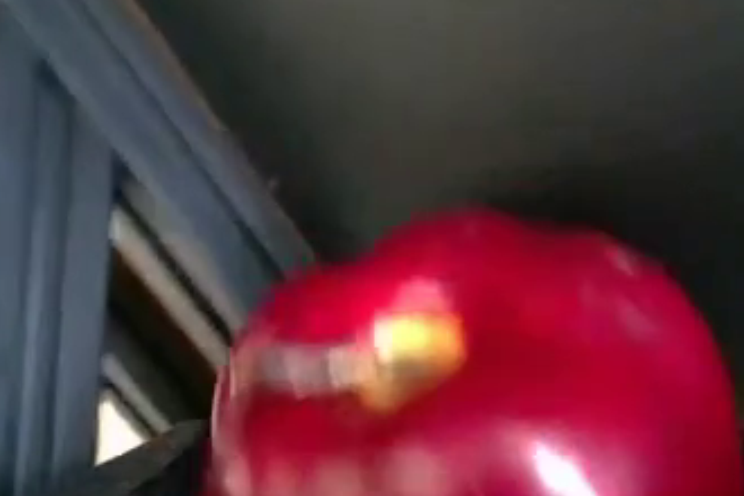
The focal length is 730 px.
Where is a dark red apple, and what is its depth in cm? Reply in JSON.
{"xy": [476, 456], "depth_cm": 7.3}
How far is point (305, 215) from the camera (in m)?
0.15
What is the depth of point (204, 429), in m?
0.10
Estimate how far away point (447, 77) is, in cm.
11.3
